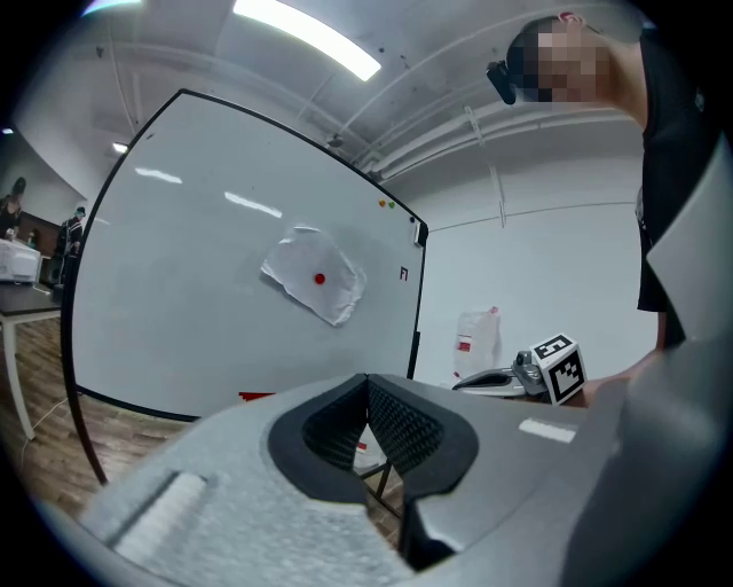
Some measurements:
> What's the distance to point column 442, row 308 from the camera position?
1435 millimeters.
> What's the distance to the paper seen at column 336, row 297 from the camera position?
533 millimeters.
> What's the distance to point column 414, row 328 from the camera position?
799 millimeters.
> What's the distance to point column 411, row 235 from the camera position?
806 millimeters.
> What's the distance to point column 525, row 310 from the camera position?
945 millimeters.
